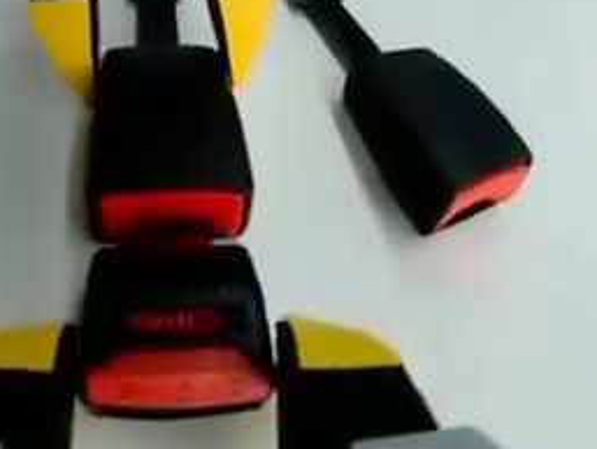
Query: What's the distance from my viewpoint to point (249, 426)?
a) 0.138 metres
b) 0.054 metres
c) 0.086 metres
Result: a)
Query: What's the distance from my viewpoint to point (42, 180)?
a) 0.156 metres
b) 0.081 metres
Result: a)
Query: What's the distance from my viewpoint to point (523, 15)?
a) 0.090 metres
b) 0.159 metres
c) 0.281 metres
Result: c)
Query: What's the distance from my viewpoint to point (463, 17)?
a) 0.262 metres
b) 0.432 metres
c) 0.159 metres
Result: a)
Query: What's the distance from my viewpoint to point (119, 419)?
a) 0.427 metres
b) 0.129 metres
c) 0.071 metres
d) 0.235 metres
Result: b)
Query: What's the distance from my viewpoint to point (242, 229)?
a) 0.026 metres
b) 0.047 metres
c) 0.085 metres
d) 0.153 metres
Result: d)
